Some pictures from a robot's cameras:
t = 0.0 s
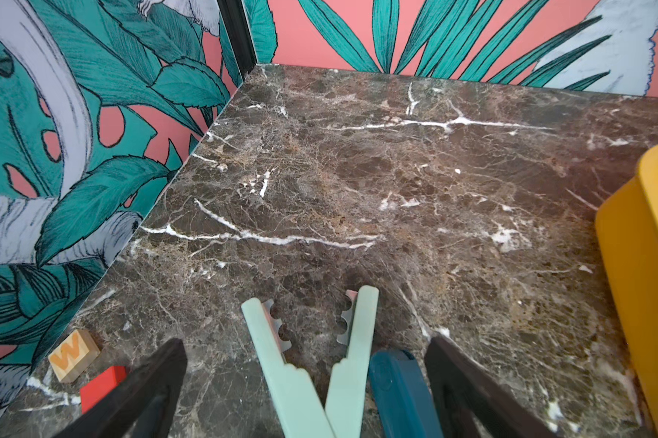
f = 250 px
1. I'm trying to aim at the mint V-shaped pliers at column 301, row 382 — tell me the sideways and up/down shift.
Left 0.002 meters and down 0.102 meters.
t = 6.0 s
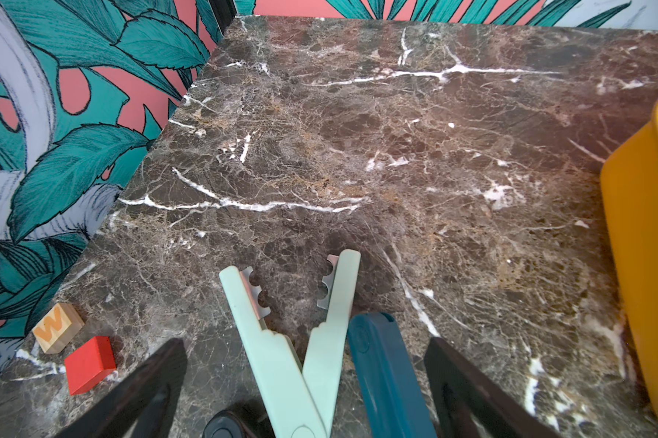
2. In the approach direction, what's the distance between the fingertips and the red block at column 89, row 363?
About 0.070 meters.
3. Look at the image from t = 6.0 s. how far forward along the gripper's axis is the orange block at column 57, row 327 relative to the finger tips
About 0.094 meters.
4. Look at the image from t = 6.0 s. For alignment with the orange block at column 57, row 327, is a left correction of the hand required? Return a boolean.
True
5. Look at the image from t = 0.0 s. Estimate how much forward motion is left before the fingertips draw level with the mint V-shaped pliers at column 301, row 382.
About 0.048 meters.
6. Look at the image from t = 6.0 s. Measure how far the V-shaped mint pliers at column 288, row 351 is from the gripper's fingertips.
About 0.096 meters.
